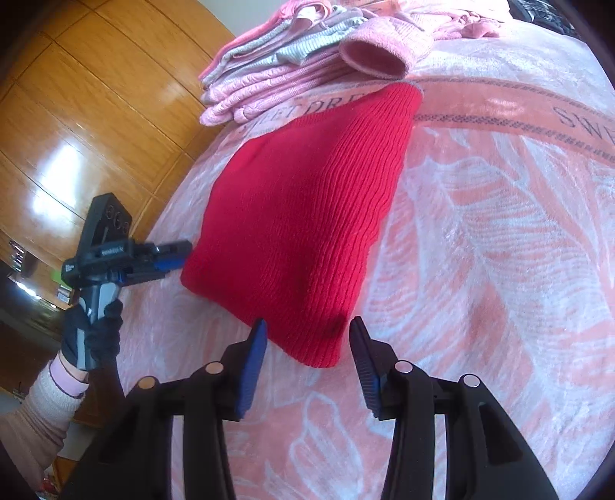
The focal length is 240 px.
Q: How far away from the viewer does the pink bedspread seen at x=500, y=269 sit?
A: approx. 10.6 cm
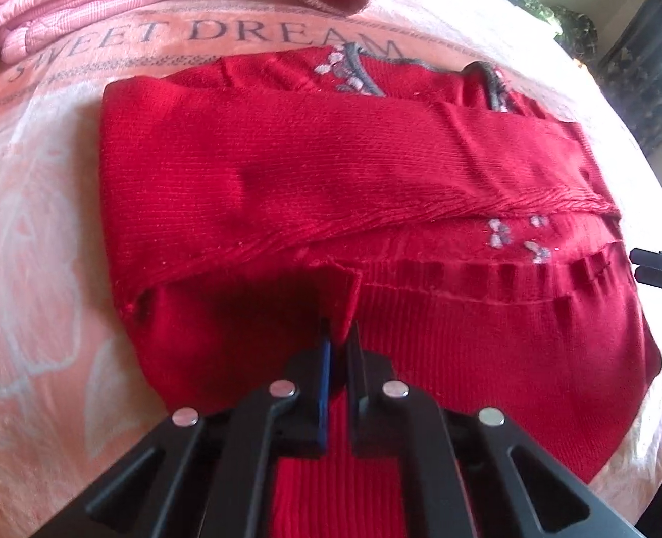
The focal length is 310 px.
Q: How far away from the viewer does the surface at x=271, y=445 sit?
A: approx. 6.3 cm
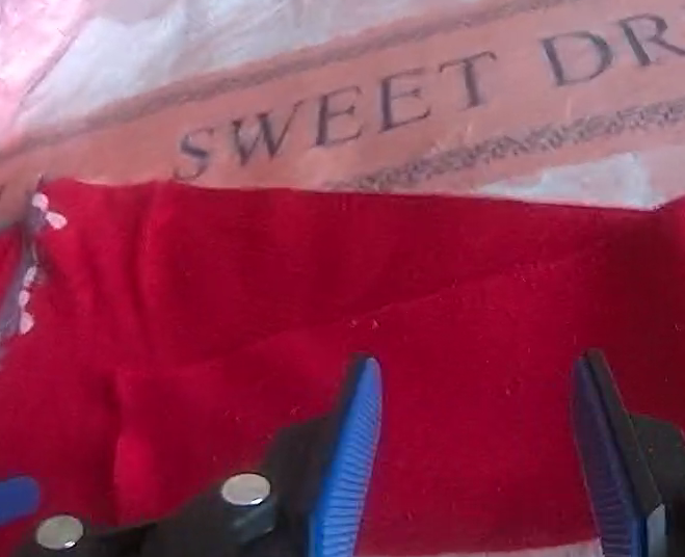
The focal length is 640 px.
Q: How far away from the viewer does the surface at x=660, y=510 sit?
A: approx. 7.2 cm
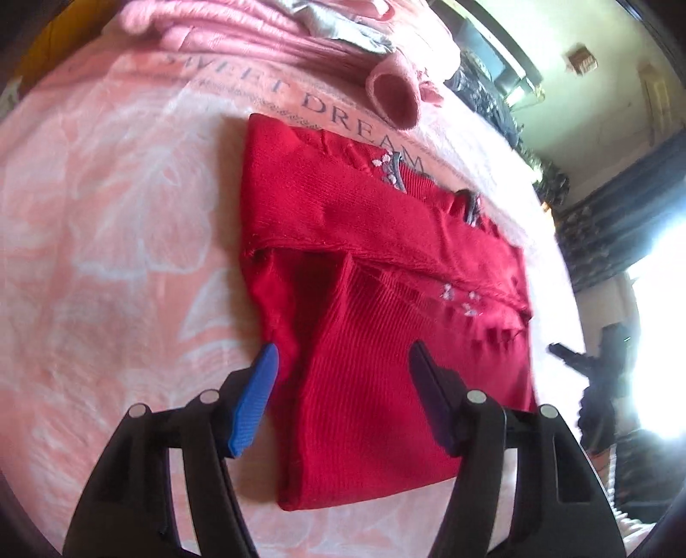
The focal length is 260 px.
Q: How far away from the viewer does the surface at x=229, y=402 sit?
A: approx. 7.1 cm
